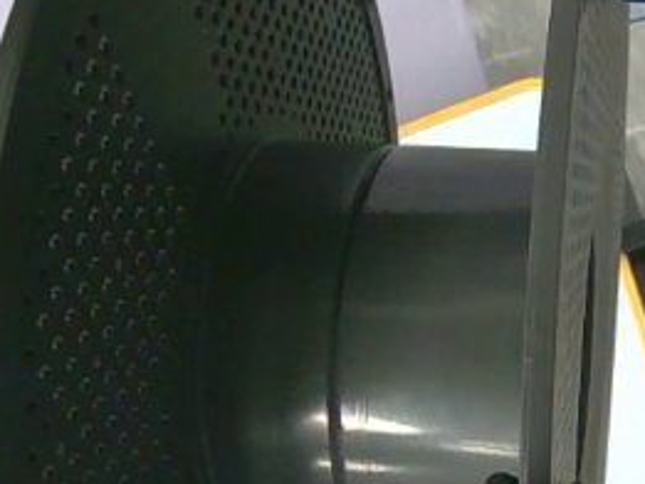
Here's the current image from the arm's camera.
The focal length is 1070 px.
**Question:** Can you tell how far the point at (344, 213) is from the camera?
**Answer:** 184 millimetres.

**Question:** Estimate the distance between the camera and the point at (342, 292).
**Answer:** 178 millimetres.

**Question:** please estimate depth for the point at (389, 164)
**Answer:** 192 millimetres.

**Question:** does the point at (112, 196) exceed 70 millimetres in distance from the camera
True or false?
**Answer:** True.

